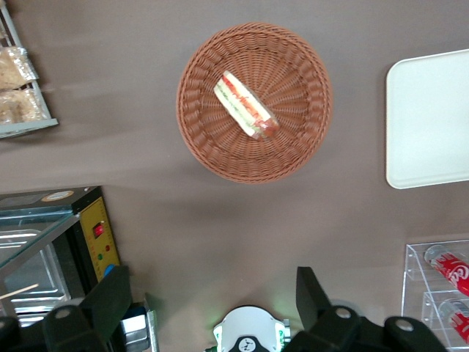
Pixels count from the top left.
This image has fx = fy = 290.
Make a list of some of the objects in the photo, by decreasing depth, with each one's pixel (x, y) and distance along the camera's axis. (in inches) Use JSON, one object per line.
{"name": "clear acrylic can holder", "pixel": [425, 288], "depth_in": 27.6}
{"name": "red soda can", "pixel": [441, 259], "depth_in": 24.4}
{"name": "white plastic tray", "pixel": [427, 132], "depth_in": 23.1}
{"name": "wrapped bread package", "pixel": [16, 106], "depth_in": 22.4}
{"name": "brown wicker basket", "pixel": [284, 72], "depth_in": 21.6}
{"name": "black yellow toaster oven", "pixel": [56, 246], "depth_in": 21.6}
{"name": "wrapped bread package", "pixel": [255, 119], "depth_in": 18.6}

